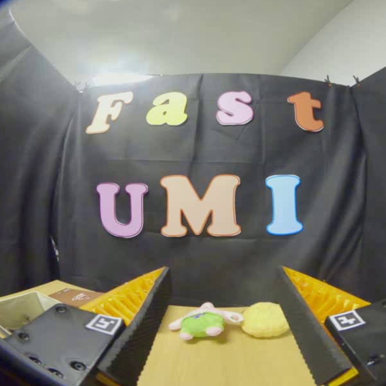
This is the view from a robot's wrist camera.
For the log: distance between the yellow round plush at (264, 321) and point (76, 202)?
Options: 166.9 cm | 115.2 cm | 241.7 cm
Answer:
115.2 cm
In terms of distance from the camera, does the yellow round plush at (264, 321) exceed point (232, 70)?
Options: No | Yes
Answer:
No
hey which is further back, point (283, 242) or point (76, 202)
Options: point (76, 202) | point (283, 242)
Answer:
point (76, 202)
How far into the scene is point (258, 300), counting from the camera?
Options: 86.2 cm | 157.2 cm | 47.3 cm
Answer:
86.2 cm
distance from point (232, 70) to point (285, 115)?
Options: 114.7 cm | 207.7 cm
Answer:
207.7 cm
